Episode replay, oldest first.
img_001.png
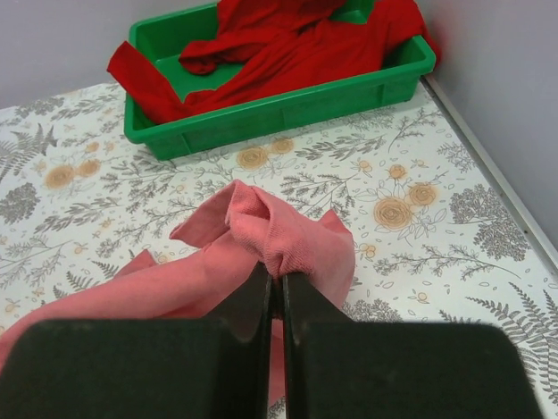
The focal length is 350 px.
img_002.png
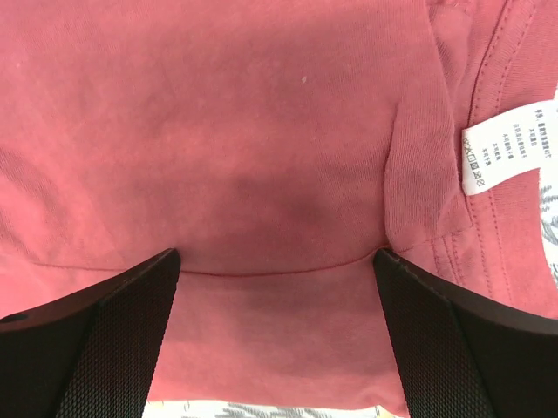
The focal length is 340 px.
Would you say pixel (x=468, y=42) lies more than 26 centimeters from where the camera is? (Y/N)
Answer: N.
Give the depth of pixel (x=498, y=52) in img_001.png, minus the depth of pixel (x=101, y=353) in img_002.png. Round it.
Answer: 29 centimeters.
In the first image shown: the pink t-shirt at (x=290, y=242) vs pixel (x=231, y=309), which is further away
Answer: The pink t-shirt at (x=290, y=242).
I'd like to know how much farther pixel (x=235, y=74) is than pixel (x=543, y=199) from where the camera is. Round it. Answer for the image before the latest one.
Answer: Approx. 17 centimeters.
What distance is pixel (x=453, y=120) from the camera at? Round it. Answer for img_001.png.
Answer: Approx. 44 centimeters.
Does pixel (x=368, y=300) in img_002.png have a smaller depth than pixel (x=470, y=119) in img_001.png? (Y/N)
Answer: Y.
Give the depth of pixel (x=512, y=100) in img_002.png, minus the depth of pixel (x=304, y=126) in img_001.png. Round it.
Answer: -34 centimeters.
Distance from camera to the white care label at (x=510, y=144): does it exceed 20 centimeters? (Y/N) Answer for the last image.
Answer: N.
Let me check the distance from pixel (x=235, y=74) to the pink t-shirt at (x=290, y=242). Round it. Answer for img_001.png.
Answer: Approx. 46 centimeters.
